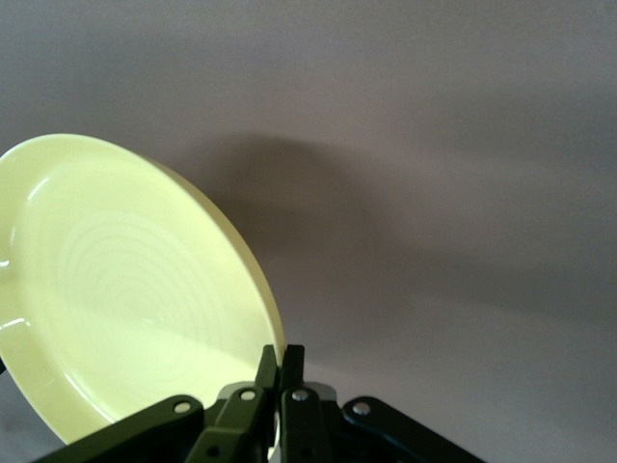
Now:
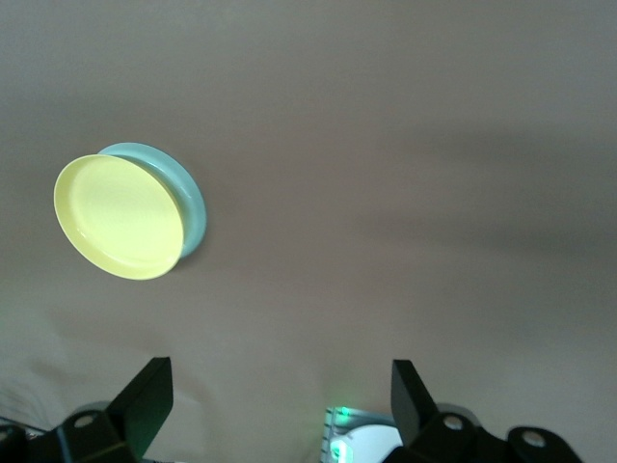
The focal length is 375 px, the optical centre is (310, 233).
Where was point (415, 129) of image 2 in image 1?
[301, 232]
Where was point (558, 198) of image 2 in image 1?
[529, 357]
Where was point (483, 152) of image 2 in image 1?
[409, 278]
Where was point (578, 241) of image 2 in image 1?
[559, 418]
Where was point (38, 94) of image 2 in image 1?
out of view
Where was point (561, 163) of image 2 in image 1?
[536, 310]
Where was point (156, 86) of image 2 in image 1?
out of view
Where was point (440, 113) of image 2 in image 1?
[336, 213]
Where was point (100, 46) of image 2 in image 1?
out of view
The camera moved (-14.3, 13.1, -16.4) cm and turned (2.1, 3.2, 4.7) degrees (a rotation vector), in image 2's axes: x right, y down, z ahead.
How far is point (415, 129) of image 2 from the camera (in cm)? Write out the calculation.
Same point in image 1: (301, 232)
Lens distortion: small
With the camera's turn undone = (301, 232) rotated by (-2.1, -3.2, -4.7) degrees = (281, 247)
Parallax in x = 281 - 415 = -134 px
Pixels from centre = 281 - 310 = -29 px
Depth = (focal length * move right - pixels from centre * move ahead) / parallax = (375 * (-14.3) - (-29) * (-16.4)) / (-134) = (-5362.5 - 475.6) / (-134) = -5838.1 / (-134) = 43.6 cm
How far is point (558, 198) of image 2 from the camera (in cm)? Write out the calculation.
Same point in image 1: (529, 357)
Lens distortion: small
With the camera's turn undone = (529, 357) rotated by (-2.1, -3.2, -4.7) degrees = (514, 351)
Parallax in y = 351 - 198 = 153 px
Pixels from centre = 351 - 233 = 118 px
Depth = (focal length * move down - pixels from centre * move ahead) / parallax = (375 * 13.1 - 118 * (-16.4)) / 153 = (4912.5 - (-1935.2)) / 153 = 6847.7 / 153 = 44.8 cm
